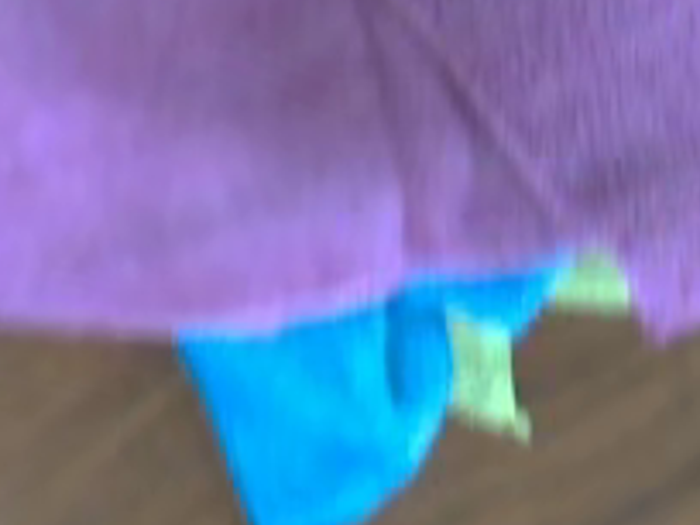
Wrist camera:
<question>Estimate depth: the spot at (293,351). (Unit: cm) A rough figure will do. Number only.</question>
<answer>28</answer>
<question>Measure the straight-line distance from the spot at (15,458) to the spot at (379,337). (Unit: cm) A rough figure will do. Number only.</question>
<answer>11</answer>
<question>Looking at this photo, what's the depth of the spot at (574,382), in cm? A rough figure will do. Number only.</question>
<answer>32</answer>
<question>I want to know how far the spot at (495,389) is from the camera. (Unit: cm) A rough figure will do. Number only.</question>
<answer>30</answer>
<question>Estimate how far from the lens the spot at (90,238) is. (Unit: cm) A rough figure will do. Number only.</question>
<answer>27</answer>
<question>What's the distance to the spot at (97,512) from the camera position, in cm? A rough figure will do. Number only.</question>
<answer>30</answer>
